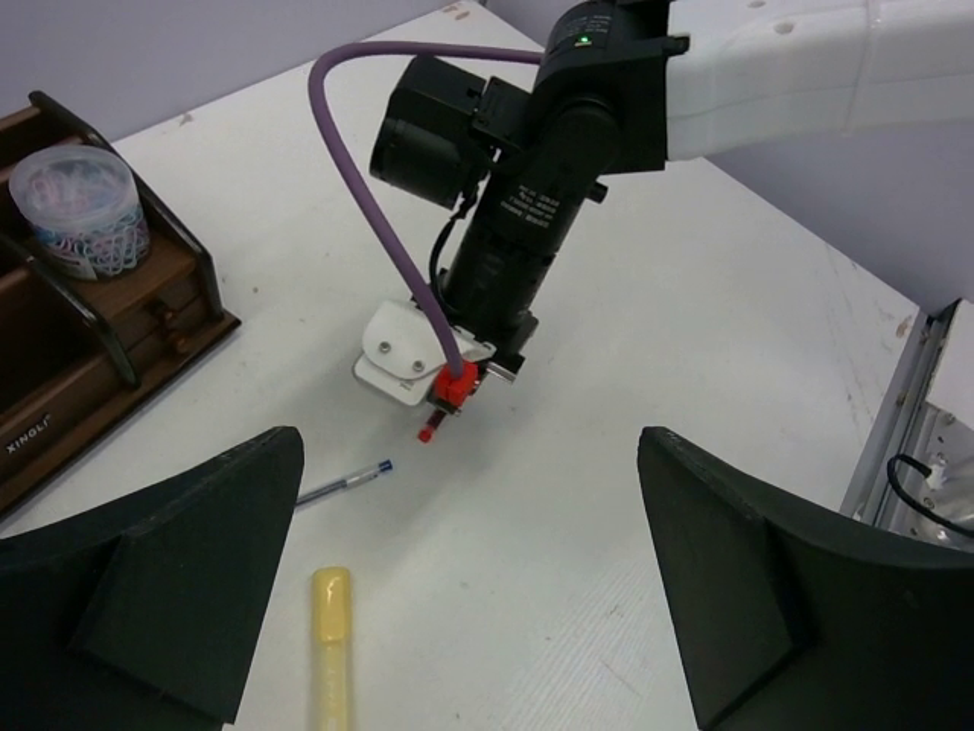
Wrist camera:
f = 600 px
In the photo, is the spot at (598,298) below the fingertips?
No.
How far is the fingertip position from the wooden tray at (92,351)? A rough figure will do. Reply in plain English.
33cm from the fingertips.
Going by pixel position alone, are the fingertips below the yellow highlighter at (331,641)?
No.
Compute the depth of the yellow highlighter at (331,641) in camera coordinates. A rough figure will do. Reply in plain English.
Roughly 36cm from the viewpoint.
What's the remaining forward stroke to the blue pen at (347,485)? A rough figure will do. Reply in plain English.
12cm or so.
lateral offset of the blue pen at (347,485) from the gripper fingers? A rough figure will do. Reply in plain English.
Close to 10cm left.
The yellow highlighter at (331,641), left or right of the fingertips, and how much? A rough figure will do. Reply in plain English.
It's 9cm left.
